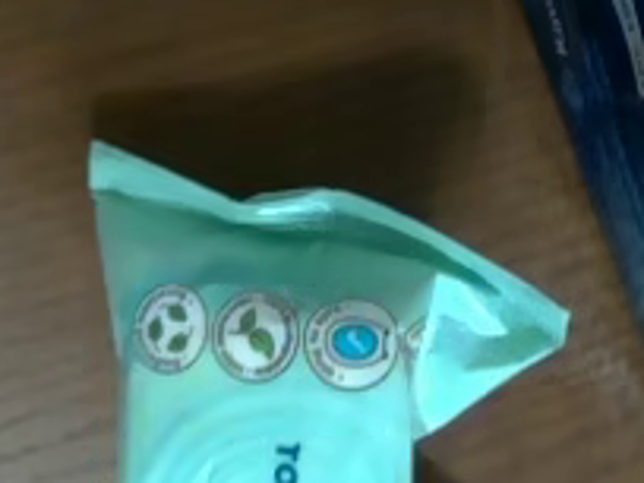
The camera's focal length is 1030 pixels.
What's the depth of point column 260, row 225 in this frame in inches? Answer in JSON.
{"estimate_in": 6.5}

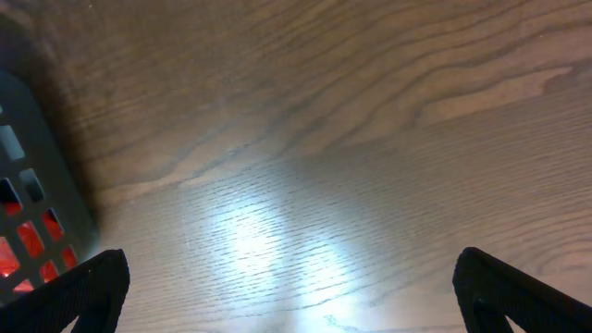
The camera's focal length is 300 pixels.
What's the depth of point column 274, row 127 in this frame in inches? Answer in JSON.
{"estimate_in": 10.4}

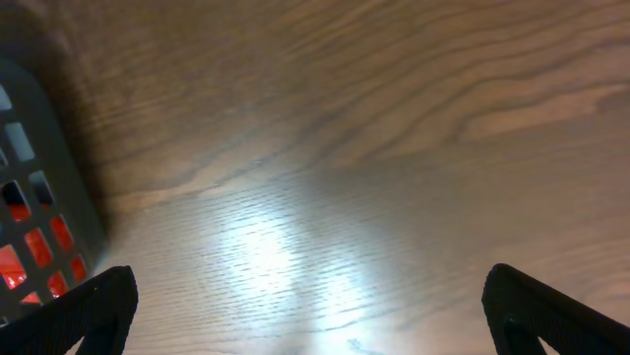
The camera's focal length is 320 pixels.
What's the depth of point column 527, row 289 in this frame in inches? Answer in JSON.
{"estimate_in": 2.9}

